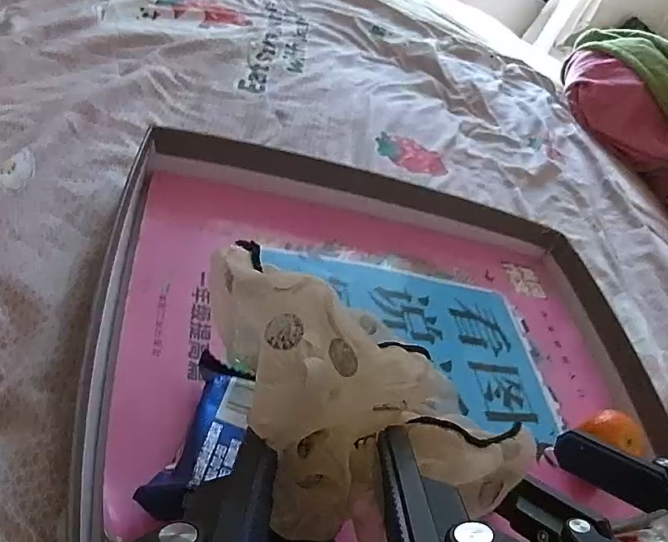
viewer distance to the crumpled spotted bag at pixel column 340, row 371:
12.2cm
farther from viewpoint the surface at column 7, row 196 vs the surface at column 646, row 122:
the surface at column 646, row 122
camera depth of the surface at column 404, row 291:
27.9cm
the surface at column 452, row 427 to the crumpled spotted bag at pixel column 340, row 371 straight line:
3.3cm
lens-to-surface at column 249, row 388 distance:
16.8cm
